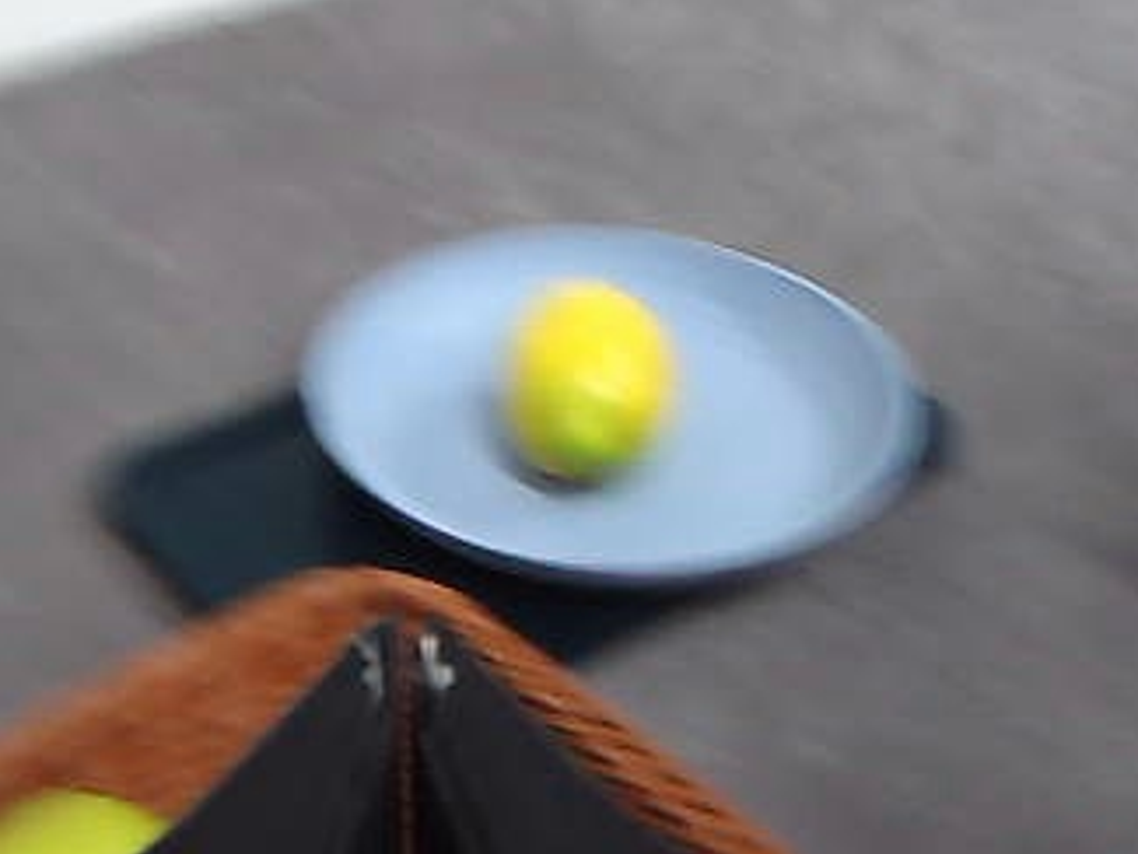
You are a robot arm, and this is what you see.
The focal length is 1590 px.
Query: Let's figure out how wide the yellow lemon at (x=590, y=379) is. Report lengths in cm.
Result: 5.7 cm.
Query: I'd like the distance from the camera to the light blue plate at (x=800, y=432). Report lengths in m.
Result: 0.557 m.
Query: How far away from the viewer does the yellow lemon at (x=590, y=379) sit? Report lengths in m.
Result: 0.513 m.
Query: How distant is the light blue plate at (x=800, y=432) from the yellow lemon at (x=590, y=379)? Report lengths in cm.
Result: 9.2 cm.
